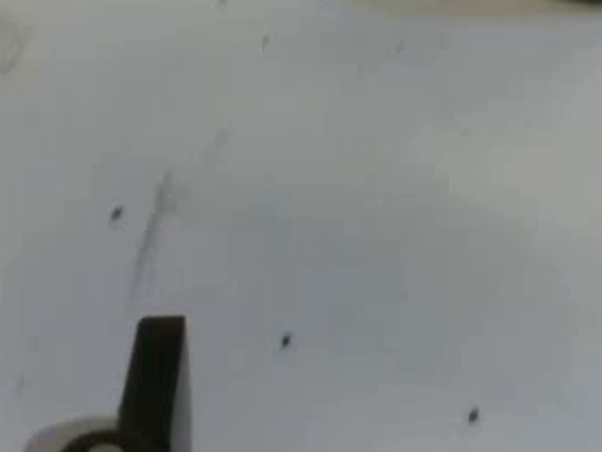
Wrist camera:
Tell me the distance from the viewpoint to pixel [532, 11].
36.9 cm.

Distance of pixel [338, 63] from the lens?
36.4 cm.

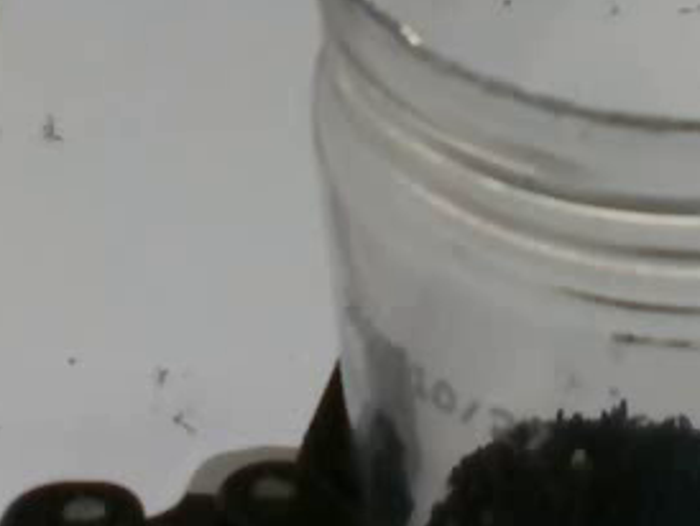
Tell me the distance from the viewpoint to pixel [139, 111].
51.2 cm.

Distance of pixel [218, 88] from the lens?
51.3 cm.

